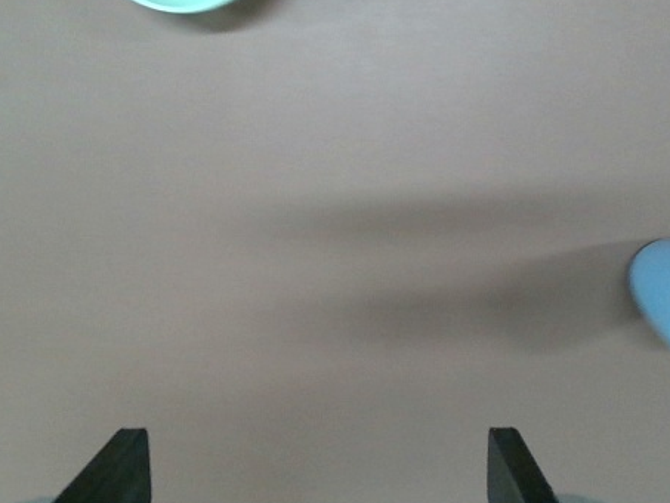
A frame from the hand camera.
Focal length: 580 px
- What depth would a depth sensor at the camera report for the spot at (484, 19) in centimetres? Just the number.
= 39.4
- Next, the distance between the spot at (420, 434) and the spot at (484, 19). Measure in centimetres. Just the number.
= 33.1
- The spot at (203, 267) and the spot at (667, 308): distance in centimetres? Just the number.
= 33.5
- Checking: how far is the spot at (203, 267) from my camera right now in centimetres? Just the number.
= 46.6
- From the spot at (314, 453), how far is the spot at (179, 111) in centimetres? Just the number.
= 30.4
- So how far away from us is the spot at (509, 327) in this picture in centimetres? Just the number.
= 45.2
